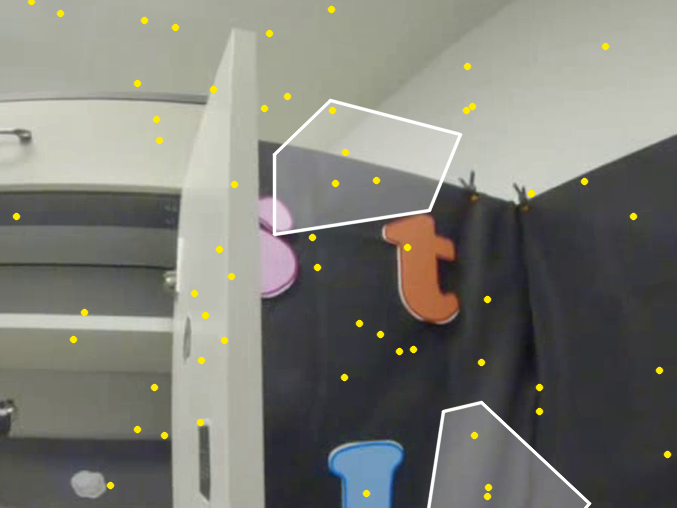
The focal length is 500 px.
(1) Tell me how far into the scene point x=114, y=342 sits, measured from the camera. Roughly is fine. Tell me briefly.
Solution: About 434 millimetres.
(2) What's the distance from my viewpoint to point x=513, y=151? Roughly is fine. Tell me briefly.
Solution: Maybe 1340 millimetres.
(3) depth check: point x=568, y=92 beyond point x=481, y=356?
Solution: yes
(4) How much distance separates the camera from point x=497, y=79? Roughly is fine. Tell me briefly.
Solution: Roughly 1484 millimetres from the viewpoint.
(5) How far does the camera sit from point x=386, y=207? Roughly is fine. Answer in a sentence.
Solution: Its depth is about 1055 millimetres.
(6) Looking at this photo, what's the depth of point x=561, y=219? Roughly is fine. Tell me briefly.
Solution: About 1054 millimetres.
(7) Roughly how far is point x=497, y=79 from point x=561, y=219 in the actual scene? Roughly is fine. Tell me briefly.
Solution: Approximately 712 millimetres.
